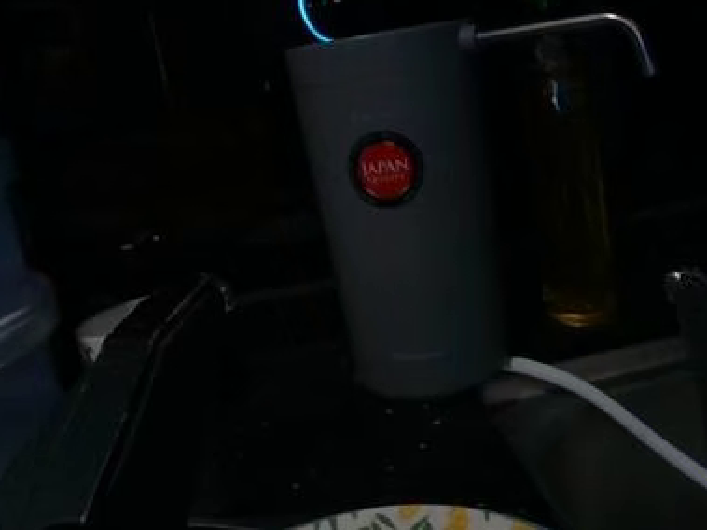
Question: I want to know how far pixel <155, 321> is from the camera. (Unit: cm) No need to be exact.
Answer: Roughly 9 cm.

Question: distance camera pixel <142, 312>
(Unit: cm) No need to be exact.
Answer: Around 9 cm.

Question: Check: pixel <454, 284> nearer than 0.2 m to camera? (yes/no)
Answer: No

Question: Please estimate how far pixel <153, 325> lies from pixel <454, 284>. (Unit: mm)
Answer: Straight line: 413 mm.

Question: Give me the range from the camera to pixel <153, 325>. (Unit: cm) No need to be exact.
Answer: 9 cm from the camera.

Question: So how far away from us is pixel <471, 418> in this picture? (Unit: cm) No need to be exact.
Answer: 48 cm.

